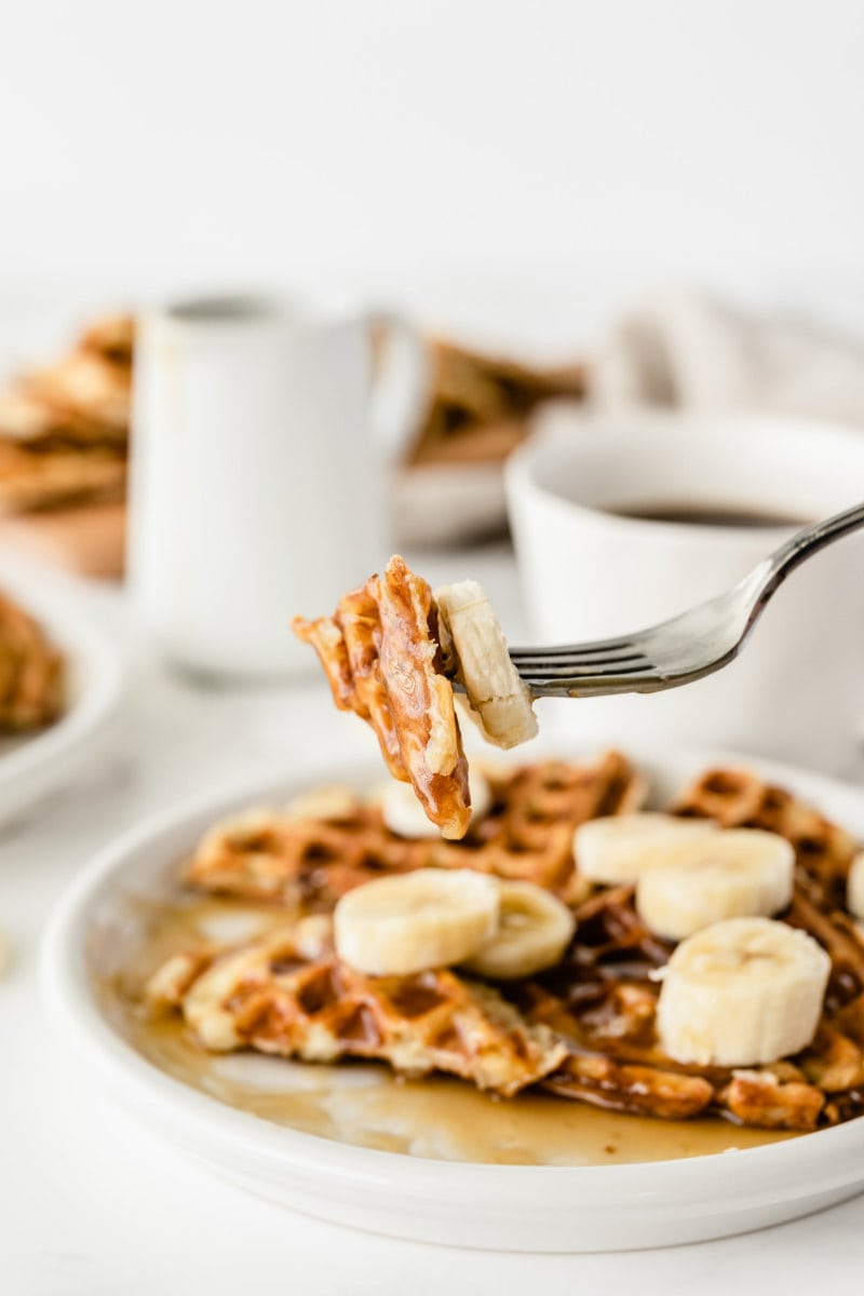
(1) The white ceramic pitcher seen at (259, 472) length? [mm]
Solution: approximately 97 millimeters
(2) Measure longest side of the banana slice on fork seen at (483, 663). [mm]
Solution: approximately 30 millimeters
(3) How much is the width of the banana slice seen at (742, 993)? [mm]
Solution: approximately 27 millimeters
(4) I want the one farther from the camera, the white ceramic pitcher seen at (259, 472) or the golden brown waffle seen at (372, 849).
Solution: the white ceramic pitcher
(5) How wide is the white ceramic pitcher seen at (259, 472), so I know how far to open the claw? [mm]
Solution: approximately 67 millimeters
